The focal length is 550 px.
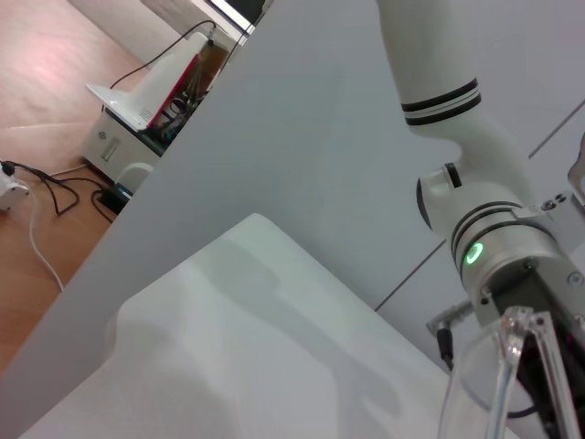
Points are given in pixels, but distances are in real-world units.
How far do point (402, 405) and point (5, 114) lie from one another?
50.64 inches

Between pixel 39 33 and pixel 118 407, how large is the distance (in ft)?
6.332

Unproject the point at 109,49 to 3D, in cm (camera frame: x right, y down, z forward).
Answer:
(-76.6, -69.4, 225.9)

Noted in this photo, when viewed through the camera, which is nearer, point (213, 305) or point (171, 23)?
point (213, 305)

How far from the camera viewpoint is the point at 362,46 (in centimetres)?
64.0

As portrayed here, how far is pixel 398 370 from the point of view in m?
0.626

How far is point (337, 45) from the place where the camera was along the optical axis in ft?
2.116

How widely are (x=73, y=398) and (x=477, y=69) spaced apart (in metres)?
0.530

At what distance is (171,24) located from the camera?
7.988ft

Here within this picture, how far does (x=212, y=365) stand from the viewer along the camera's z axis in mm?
398

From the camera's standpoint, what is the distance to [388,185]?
0.672 meters

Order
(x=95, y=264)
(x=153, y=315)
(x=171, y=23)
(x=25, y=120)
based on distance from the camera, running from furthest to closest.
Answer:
(x=171, y=23) → (x=25, y=120) → (x=95, y=264) → (x=153, y=315)

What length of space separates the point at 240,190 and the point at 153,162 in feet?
2.828

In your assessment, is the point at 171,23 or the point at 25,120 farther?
the point at 171,23

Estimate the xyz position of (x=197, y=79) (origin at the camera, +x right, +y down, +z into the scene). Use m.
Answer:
(-0.276, -0.390, 1.523)

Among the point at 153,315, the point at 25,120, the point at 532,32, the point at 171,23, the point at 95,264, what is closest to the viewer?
the point at 153,315

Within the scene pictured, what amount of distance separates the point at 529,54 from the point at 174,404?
1.700ft

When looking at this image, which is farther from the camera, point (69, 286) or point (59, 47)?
point (59, 47)

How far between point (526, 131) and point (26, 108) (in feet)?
4.389

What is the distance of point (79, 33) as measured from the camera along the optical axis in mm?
2161

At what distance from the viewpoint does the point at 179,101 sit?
153.3 cm

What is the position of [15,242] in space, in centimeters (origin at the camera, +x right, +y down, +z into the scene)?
(-57.5, 4.4, 113.4)

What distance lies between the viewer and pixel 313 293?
623 millimetres
